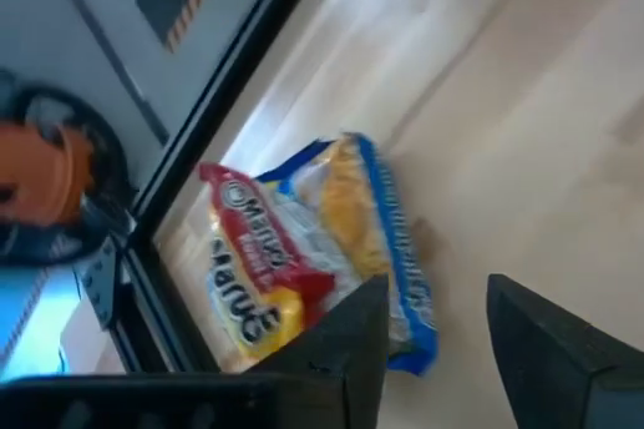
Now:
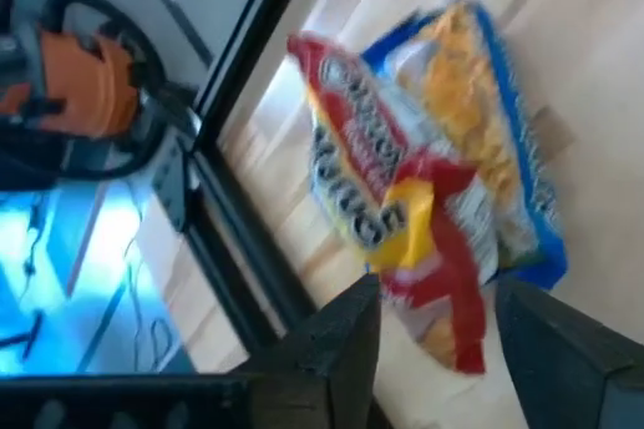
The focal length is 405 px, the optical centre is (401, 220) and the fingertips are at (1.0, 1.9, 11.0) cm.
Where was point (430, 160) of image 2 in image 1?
[298, 270]
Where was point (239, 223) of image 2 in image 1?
[165, 320]
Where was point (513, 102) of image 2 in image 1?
[388, 216]
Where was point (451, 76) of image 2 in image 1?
[339, 194]
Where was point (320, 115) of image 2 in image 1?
[220, 229]
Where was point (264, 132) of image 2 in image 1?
[196, 231]
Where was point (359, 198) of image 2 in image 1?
[247, 302]
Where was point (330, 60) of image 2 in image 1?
[231, 184]
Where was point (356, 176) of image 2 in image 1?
[249, 282]
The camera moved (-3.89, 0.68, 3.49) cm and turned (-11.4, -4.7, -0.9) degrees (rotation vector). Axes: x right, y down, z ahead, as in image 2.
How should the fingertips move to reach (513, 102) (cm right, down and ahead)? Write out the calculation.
Same point in image 1: (388, 216)
Lens distortion: small
Corrected for the turn = (388, 216) rotated by (11.4, 4.7, 0.9) degrees = (422, 134)
Parallax in x = 422 - 513 = -91 px
Pixels from centre = 422 - 401 = 21 px
Depth = (focal length * move right - pixels from centre * move ahead) / parallax = (405 * (-3.89) - 21 * 3.49) / (-91) = (-1575.45 - 73.29) / (-91) = -1648.74 / (-91) = 18.1 cm
Right of the camera = (x - centre x) * depth / focal length = (513 - 401) * 18.1 / 405 = 5.0 cm
Down from the camera = (y - centre y) * depth / focal length = (102 - 220) * 18.1 / 405 = -5.3 cm
Offset = (right, down, depth) - fingertips = (5.0, -5.3, 18.1) - (1.0, 1.9, 11.0) = (4.0, -7.2, 7.1) cm
Would the fingertips close on that exact spot? no
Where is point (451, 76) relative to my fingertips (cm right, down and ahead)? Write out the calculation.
Same point in image 1: (339, 194)
Lens distortion: small
Corrected for the turn = (339, 194) rotated by (11.4, 4.7, 0.9) degrees = (372, 111)
Parallax in x = 372 - 451 = -79 px
Pixels from centre = 372 - 401 = -29 px
Depth = (focal length * move right - pixels from centre * move ahead) / parallax = (405 * (-3.89) - (-29) * 3.49) / (-79) = (-1575.45 - (-101.21)) / (-79) = -1474.24 / (-79) = 18.7 cm
Right of the camera = (x - centre x) * depth / focal length = (451 - 401) * 18.7 / 405 = 2.3 cm
Down from the camera = (y - centre y) * depth / focal length = (76 - 220) * 18.7 / 405 = -6.6 cm
Offset = (right, down, depth) - fingertips = (2.3, -6.6, 18.7) - (1.0, 1.9, 11.0) = (1.3, -8.5, 7.7) cm
Would the fingertips close on that exact spot? no
